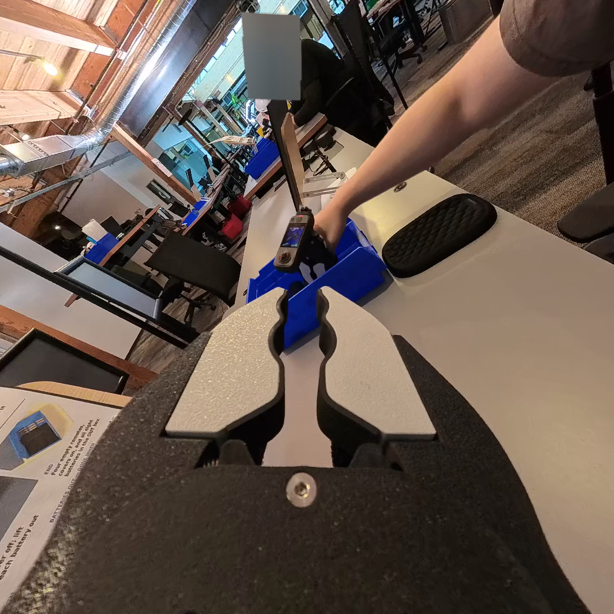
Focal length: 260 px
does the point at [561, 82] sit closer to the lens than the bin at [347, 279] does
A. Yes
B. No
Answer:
B
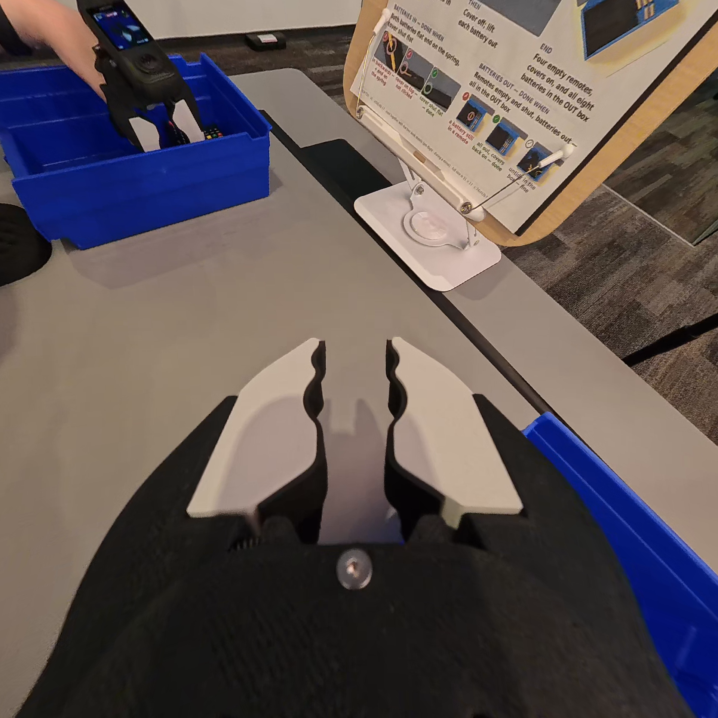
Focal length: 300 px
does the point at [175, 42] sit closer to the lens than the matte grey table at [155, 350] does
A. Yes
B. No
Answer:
B
